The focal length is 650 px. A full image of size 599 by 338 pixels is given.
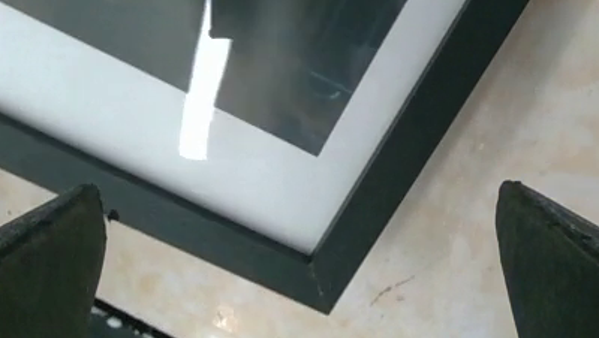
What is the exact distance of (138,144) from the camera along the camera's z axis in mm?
281

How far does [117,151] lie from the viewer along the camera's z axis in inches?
11.10

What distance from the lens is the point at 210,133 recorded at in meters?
0.280

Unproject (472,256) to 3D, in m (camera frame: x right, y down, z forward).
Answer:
(0.088, 0.044, 0.330)

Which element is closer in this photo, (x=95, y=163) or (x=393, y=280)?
(x=95, y=163)

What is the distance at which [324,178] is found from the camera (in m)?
0.289

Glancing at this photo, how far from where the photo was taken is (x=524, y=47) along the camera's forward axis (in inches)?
11.45

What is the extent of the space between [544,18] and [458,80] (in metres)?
0.054

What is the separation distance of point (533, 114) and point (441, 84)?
0.183ft

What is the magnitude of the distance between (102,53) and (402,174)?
0.454 ft

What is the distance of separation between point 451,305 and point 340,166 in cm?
11.0

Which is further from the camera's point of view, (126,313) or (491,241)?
(126,313)

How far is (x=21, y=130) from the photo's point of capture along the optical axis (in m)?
0.276

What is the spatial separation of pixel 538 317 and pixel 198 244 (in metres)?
0.194

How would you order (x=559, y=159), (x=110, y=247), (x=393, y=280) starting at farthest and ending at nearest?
(x=110, y=247) > (x=393, y=280) > (x=559, y=159)

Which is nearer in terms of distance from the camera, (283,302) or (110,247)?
(283,302)

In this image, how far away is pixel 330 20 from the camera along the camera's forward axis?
26.1 centimetres

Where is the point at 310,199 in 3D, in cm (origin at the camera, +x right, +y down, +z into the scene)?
(0.5, 1.3, 29.3)

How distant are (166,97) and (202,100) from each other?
0.015 m

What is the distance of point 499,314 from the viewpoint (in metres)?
0.332

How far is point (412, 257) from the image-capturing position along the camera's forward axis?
346mm

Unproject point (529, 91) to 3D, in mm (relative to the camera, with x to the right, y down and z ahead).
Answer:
(107, -36, 296)

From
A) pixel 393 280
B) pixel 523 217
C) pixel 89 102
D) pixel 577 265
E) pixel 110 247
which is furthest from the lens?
pixel 110 247
